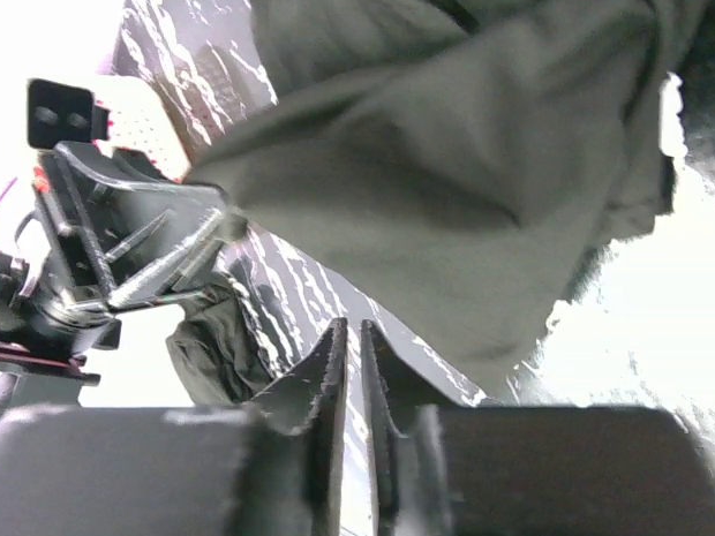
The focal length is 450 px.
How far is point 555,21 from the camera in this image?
0.552 feet

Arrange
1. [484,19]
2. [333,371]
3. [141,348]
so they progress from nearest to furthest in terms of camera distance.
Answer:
[333,371] → [484,19] → [141,348]

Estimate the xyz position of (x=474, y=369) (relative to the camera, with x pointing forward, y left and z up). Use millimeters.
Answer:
(263, -68, -59)

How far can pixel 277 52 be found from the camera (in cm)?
30.3

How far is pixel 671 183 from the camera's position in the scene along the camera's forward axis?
0.565 ft

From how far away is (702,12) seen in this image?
147 millimetres

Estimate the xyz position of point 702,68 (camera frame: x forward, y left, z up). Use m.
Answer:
(0.152, -0.117, 0.068)

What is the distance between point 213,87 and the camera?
16.02 inches

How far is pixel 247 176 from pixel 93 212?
3.70 inches

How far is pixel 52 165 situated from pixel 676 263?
0.30m

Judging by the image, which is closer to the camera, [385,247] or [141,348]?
[385,247]

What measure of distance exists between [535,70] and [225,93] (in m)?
0.30

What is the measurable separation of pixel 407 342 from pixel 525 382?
3.78 inches

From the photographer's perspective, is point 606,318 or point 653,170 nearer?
point 653,170

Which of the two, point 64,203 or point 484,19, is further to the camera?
point 64,203

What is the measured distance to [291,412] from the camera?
7.7 cm

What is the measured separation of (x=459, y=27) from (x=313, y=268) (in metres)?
0.24

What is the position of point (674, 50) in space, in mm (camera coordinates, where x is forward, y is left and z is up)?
(153, -108, 74)

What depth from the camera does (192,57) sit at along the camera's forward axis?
41.4 cm

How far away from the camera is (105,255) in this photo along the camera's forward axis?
22.6 centimetres

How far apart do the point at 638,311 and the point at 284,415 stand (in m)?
0.19

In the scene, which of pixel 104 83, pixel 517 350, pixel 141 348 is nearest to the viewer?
pixel 517 350

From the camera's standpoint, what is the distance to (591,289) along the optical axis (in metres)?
0.21
